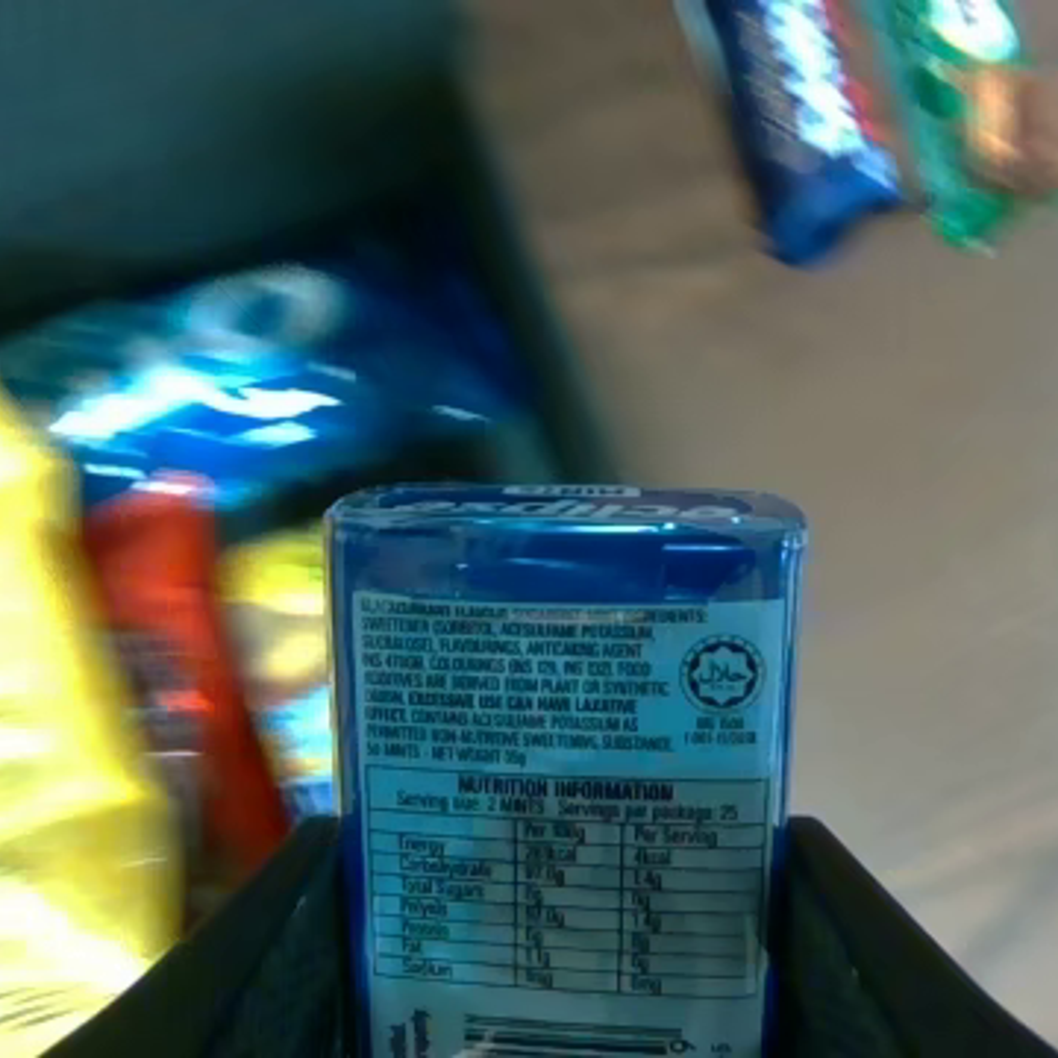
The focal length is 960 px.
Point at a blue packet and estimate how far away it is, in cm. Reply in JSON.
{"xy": [565, 615], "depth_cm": 7.5}
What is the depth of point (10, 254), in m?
0.157
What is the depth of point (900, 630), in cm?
25.2
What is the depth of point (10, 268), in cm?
16.1
